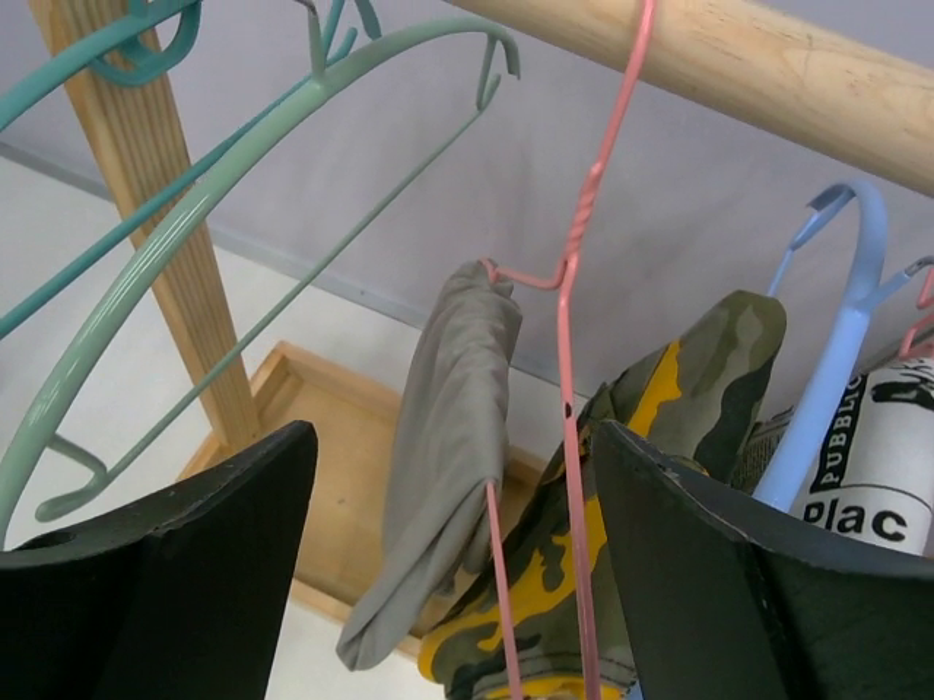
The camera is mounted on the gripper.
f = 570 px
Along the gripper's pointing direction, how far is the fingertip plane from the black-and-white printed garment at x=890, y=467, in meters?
0.058 meters.
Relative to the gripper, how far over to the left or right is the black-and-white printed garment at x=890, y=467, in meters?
Right by 0.216 meters.
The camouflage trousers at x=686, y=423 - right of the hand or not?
Yes.
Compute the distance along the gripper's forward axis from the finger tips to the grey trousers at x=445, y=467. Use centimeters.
8.1 centimeters.
